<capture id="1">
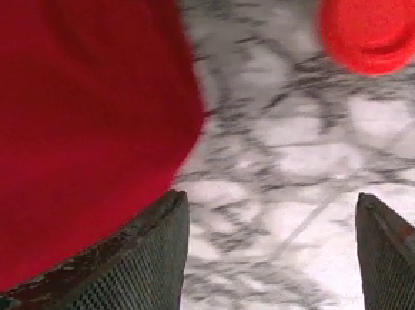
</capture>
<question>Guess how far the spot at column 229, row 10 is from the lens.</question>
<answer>214 millimetres</answer>
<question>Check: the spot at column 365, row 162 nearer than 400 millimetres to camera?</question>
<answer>Yep</answer>
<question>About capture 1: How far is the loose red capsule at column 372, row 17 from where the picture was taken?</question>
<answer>179 millimetres</answer>
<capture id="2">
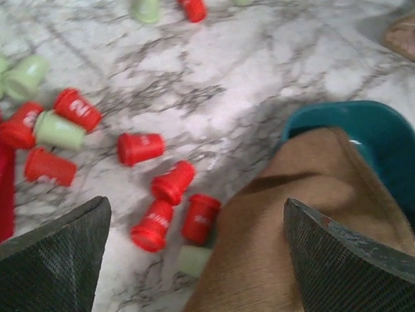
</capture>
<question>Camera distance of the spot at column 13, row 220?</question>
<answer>298 millimetres</answer>
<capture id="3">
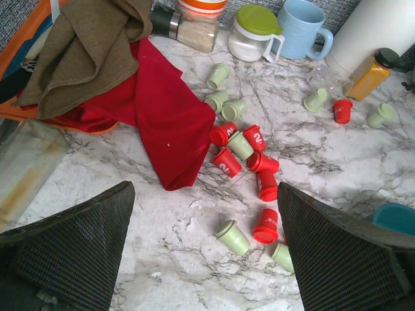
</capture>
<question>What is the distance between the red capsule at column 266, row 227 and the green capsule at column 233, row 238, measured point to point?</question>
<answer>49 millimetres</answer>
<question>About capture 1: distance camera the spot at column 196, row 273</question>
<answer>221 millimetres</answer>
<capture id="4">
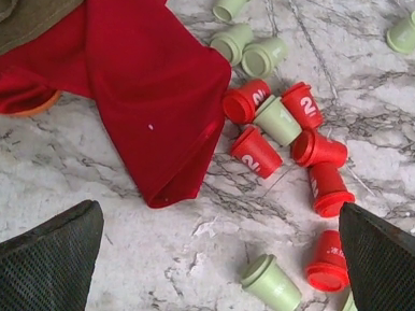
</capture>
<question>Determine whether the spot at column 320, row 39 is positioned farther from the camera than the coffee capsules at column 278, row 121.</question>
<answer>Yep</answer>
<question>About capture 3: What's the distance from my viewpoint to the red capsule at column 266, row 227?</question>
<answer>349 millimetres</answer>
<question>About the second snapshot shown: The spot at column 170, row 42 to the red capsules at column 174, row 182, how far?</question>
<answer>202 millimetres</answer>
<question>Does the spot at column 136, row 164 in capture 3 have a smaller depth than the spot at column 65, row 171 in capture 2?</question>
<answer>Nope</answer>
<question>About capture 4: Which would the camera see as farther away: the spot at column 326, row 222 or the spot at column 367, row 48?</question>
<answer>The spot at column 367, row 48</answer>
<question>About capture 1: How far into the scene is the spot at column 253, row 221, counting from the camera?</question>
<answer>219 millimetres</answer>
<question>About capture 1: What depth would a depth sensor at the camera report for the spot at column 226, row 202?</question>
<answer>219 millimetres</answer>
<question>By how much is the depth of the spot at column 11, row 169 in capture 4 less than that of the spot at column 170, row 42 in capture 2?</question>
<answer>68 millimetres</answer>
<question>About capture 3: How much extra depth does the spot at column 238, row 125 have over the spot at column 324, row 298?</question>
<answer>369 millimetres</answer>
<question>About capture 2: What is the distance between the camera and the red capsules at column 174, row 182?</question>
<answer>321 millimetres</answer>
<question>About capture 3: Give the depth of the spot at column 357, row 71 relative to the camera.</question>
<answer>530 millimetres</answer>
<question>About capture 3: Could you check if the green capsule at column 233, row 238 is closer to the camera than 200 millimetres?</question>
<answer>Nope</answer>
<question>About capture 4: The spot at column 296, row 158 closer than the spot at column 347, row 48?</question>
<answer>Yep</answer>
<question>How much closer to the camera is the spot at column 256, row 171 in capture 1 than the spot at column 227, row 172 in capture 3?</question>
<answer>177 millimetres</answer>
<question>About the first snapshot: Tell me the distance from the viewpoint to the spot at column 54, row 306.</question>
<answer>78 millimetres</answer>
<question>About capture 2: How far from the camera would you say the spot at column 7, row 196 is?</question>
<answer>304 millimetres</answer>
